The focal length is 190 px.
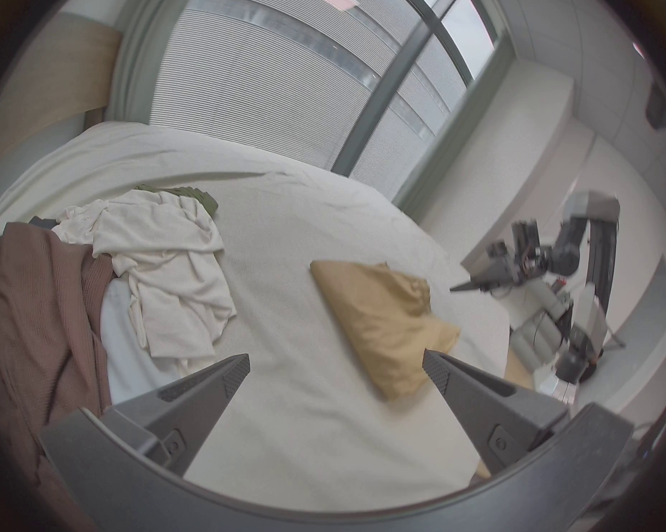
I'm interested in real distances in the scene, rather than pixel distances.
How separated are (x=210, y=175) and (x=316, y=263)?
1.246 ft

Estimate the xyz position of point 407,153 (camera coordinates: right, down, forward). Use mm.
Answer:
(698, -1052, 1491)

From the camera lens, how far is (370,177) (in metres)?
1.54

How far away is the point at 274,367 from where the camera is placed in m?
0.18

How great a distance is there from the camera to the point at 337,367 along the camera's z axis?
21.7 centimetres

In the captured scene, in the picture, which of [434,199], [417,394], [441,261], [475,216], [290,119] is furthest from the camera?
[434,199]

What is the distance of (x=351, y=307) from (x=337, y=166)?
1.43 m

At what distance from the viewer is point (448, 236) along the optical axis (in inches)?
69.68

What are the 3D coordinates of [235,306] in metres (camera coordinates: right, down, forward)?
(-0.122, 0.051, 0.214)

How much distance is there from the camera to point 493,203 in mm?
1406

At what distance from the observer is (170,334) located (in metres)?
0.13

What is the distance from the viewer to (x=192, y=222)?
0.22 m

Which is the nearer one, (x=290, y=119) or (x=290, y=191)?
(x=290, y=191)

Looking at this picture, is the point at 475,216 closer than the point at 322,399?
No

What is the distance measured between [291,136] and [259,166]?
25.70 inches

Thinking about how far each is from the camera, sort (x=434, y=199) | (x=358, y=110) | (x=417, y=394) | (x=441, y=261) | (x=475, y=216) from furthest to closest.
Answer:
1. (x=434, y=199)
2. (x=475, y=216)
3. (x=358, y=110)
4. (x=441, y=261)
5. (x=417, y=394)

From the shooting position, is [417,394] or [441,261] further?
[441,261]

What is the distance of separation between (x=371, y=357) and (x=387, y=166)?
1.71 m

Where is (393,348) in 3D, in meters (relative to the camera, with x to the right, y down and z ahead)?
(0.079, 0.107, 0.223)

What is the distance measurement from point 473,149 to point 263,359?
239.6 cm

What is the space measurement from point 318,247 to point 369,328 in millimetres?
219

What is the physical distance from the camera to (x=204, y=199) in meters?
0.28

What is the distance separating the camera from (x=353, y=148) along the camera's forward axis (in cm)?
126.7
